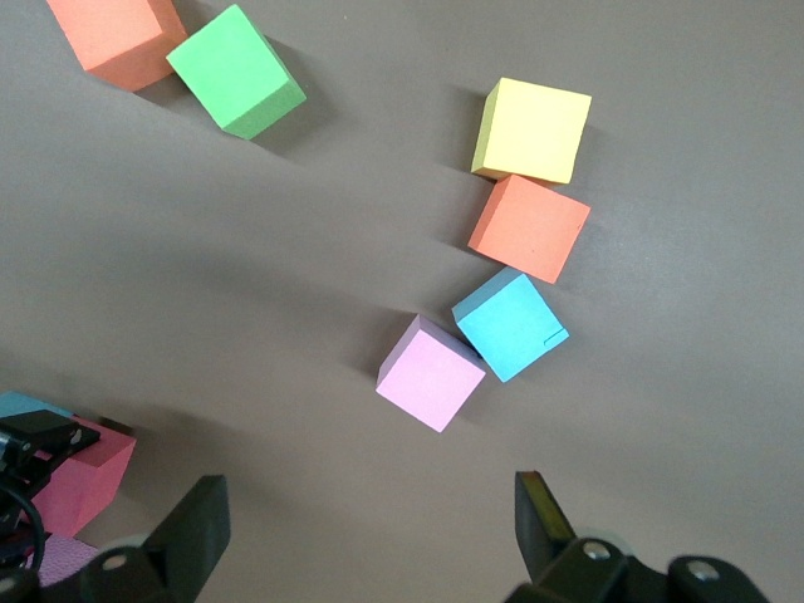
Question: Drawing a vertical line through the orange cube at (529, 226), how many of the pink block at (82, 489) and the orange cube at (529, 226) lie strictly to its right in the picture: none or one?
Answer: none

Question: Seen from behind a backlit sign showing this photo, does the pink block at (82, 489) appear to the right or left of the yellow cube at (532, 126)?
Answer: right

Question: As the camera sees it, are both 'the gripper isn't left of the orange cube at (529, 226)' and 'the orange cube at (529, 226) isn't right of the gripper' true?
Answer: no

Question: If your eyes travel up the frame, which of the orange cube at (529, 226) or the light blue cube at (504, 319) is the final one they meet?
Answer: the orange cube

